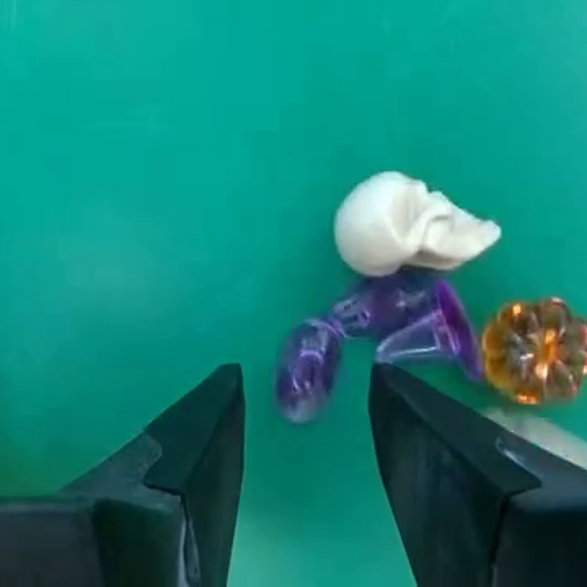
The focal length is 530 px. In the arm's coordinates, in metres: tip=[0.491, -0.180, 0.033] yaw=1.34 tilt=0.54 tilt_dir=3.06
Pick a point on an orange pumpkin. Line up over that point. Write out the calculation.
Orange pumpkin: at (534, 346)
Going straight down, the gripper lands at: (307, 391)
Error right in the picture ≈ 0.049 m
Error up in the picture ≈ 0.009 m
Picture right, in the arm's axes = (cos(yaw), sin(yaw)) = (cos(1.34), sin(1.34)) = (0.229, 0.973)
Picture up, in the arm's axes = (-sin(yaw), cos(yaw)) = (-0.973, 0.229)
Move = error right · picture right + error up · picture up = 0.049 · (0.229, 0.973) + 0.009 · (-0.973, 0.229) = (0.002, 0.050) m
Target = tip + move = (0.491, -0.180) + (0.002, 0.050) = (0.493, -0.130) m
Distance to move = √(0.002² + 0.050²) = 0.050 m
Already lined up (within 0.02 m)? 0.050 ≥ 0.02, so no
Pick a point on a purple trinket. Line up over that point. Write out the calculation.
Purple trinket: at (374, 318)
Going straight down, the gripper lands at: (307, 391)
Error right in the picture ≈ 0.016 m
Error up in the picture ≈ 0.016 m
Picture right, in the arm's axes = (cos(yaw), sin(yaw)) = (cos(1.34), sin(1.34)) = (0.229, 0.973)
Picture up, in the arm's axes = (-sin(yaw), cos(yaw)) = (-0.973, 0.229)
Move = error right · picture right + error up · picture up = 0.016 · (0.229, 0.973) + 0.016 · (-0.973, 0.229) = (-0.012, 0.019) m
Target = tip + move = (0.491, -0.180) + (-0.012, 0.019) = (0.479, -0.161) m
Distance to move = √((-0.012)² + 0.019²) = 0.022 m
Already lined up (within 0.02 m)? 0.022 ≥ 0.02, so no
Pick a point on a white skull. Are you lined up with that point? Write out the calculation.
White skull: at (408, 227)
Going straight down, the gripper lands at: (307, 391)
Error right in the picture ≈ 0.021 m
Error up in the picture ≈ 0.033 m
Picture right, in the arm's axes = (cos(yaw), sin(yaw)) = (cos(1.34), sin(1.34)) = (0.229, 0.973)
Picture up, in the arm's axes = (-sin(yaw), cos(yaw)) = (-0.973, 0.229)
Move = error right · picture right + error up · picture up = 0.021 · (0.229, 0.973) + 0.033 · (-0.973, 0.229) = (-0.027, 0.028) m
Target = tip + move = (0.491, -0.180) + (-0.027, 0.028) = (0.464, -0.152) m
Distance to move = √((-0.027)² + 0.028²) = 0.039 m
Lined up (within 0.02 m)? 0.039 ≥ 0.02, so no
